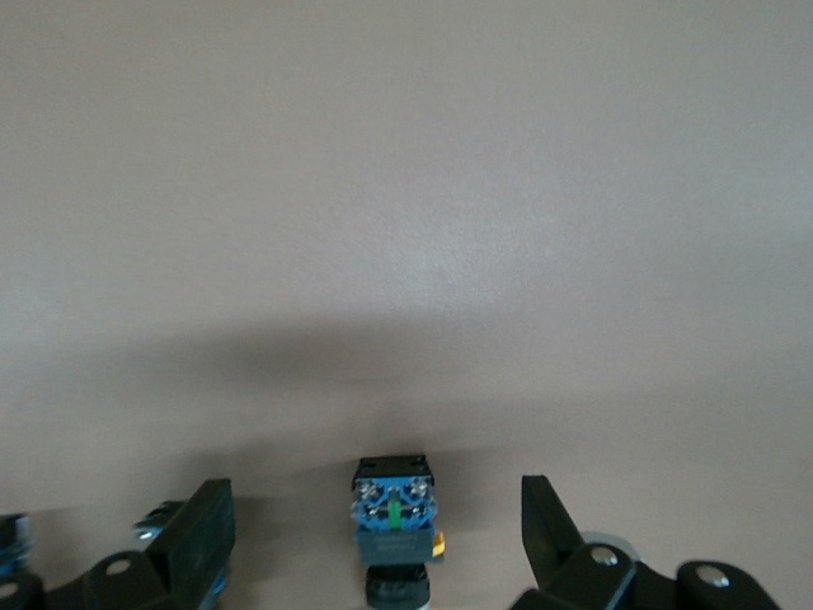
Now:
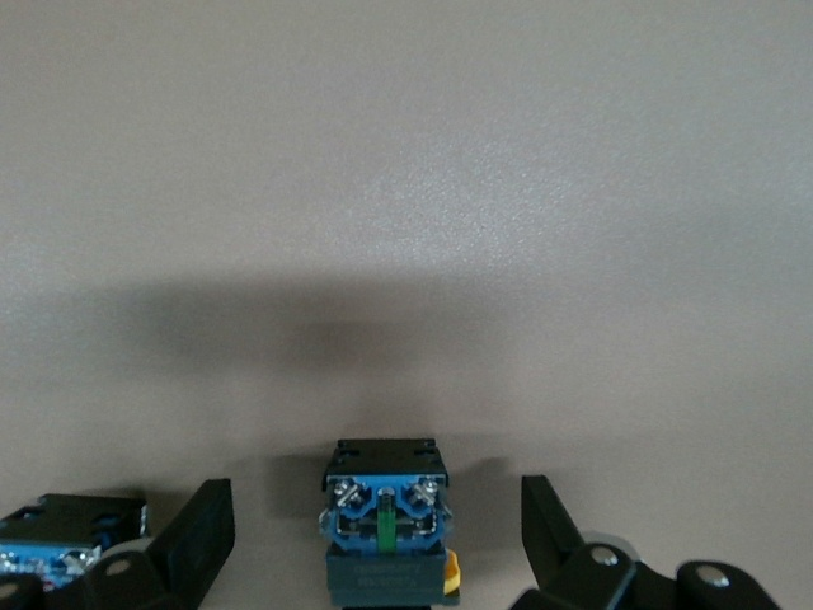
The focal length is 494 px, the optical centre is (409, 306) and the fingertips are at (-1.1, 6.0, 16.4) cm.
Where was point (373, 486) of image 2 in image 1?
[385, 485]
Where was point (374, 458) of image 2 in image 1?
[385, 467]
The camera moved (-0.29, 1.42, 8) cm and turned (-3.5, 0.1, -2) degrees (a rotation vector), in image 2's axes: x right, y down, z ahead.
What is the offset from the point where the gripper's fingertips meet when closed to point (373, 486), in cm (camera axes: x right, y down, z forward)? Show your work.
Match in image 1: (385, 485)
Lens distortion: small
Without the rotation = (385, 485) rotated by (3.5, -0.1, 2) degrees = (379, 451)
Shift in y = 451 − 486 = -35 px
Pixels from centre = 451 − 306 = 145 px
Depth = (focal length × move down − pixels from centre × move ahead) ÷ shift = (494 × 1.42 − 145 × 8) ÷ (-35) = (701.48 − 1160) ÷ (-35) = -458.52 ÷ (-35) = 13.1 cm
Right of the camera = (x − centre x) × depth ÷ focal length = (373 − 409) × 13.1 ÷ 494 = -1.0 cm
Down from the camera = (y − centre y) × depth ÷ focal length = (486 − 306) × 13.1 ÷ 494 = 4.8 cm
From the fingertips = (right, down, depth) − fingertips = (-1.0, 4.8, 13.1) − (-1.1, 6.0, 16.4) = (0.1, -1.2, -3.3) cm
Between the fingers? maybe
